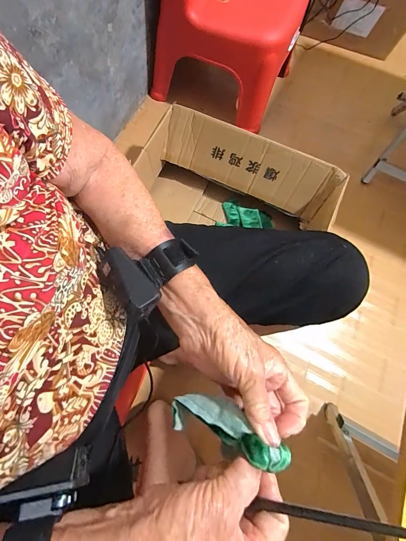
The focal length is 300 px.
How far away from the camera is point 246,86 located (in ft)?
2.830

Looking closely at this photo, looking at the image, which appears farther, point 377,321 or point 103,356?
point 377,321

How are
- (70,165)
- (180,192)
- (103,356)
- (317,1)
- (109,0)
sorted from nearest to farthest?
(70,165), (103,356), (109,0), (180,192), (317,1)

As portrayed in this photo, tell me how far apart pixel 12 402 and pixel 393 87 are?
4.485 ft

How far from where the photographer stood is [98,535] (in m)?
0.252

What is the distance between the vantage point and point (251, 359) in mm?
281

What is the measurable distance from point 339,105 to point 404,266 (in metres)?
0.584

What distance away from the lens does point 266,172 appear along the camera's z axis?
76.1cm

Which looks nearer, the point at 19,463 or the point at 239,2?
the point at 19,463

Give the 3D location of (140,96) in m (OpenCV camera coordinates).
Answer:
(-0.226, -0.635, 0.936)

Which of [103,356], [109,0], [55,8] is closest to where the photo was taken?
[103,356]

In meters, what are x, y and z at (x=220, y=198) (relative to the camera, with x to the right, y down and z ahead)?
(0.049, -0.233, 0.876)

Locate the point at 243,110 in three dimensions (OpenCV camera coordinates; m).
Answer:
(0.146, -0.589, 0.988)

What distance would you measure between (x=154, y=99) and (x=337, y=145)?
0.677 m

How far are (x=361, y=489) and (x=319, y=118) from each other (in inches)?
39.52

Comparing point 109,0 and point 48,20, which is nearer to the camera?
point 48,20

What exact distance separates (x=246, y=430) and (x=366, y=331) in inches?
28.07

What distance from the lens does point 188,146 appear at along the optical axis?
2.527 feet

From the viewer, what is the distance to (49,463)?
289 mm

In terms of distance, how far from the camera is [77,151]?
0.844 ft

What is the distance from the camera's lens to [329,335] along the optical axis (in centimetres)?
87.4

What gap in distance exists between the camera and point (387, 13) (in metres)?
0.950

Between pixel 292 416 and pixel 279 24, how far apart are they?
3.876 ft
